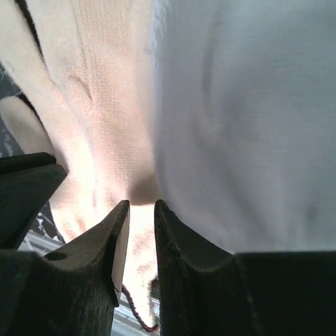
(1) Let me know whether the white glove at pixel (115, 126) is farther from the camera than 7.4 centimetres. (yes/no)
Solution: Yes.
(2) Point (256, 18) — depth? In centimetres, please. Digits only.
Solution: 8.9
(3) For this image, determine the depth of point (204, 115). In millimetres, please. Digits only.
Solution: 115
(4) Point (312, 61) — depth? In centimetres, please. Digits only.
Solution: 8.8
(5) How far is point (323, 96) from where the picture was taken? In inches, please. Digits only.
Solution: 3.6
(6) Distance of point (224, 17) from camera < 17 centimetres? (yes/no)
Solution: Yes.
